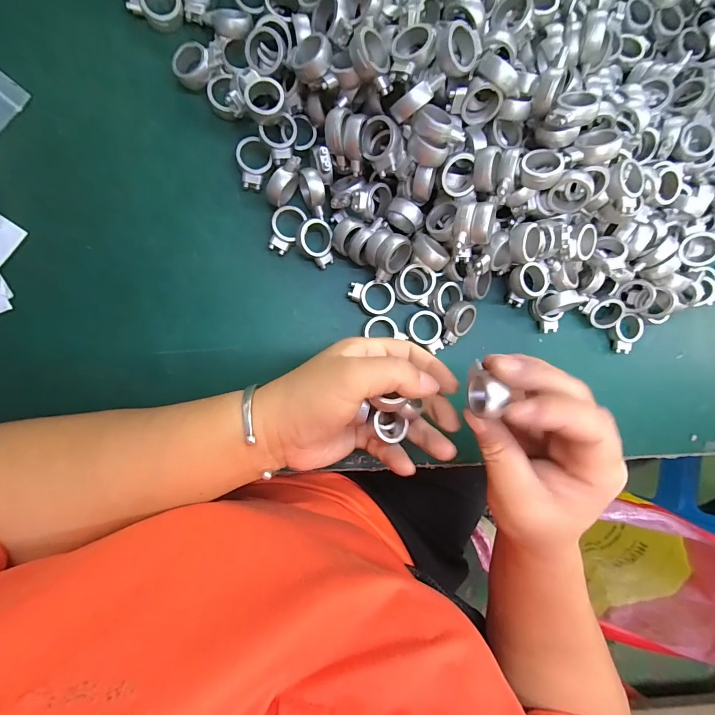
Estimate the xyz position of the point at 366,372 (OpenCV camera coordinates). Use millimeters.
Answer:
(5, 8, 188)

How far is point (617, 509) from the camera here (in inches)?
18.50

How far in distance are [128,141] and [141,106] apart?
25 mm

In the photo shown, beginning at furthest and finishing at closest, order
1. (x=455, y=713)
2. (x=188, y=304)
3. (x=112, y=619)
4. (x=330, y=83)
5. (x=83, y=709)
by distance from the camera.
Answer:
1. (x=188, y=304)
2. (x=330, y=83)
3. (x=455, y=713)
4. (x=112, y=619)
5. (x=83, y=709)

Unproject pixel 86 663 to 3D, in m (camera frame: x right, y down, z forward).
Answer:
(-0.088, 0.098, 0.113)

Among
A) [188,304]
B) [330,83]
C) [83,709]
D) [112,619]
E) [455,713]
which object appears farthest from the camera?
[188,304]

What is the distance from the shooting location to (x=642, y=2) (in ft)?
0.924

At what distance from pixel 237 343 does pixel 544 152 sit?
240mm

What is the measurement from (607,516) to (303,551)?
470mm

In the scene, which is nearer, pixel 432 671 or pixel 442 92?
pixel 432 671

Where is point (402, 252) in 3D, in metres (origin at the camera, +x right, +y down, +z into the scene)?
(0.033, -0.077, 0.260)

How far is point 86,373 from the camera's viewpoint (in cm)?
24.5

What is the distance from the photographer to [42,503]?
0.173m

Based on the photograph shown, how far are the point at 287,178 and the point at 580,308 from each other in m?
0.248

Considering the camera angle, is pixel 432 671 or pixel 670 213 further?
pixel 670 213

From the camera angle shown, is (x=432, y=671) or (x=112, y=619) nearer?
(x=112, y=619)

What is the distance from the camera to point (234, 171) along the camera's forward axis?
0.831ft

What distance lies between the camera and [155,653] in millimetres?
120

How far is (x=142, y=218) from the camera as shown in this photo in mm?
247

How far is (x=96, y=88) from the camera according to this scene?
0.237m

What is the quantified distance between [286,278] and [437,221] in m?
0.116

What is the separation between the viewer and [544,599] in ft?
0.743

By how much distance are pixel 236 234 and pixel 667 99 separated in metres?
0.321
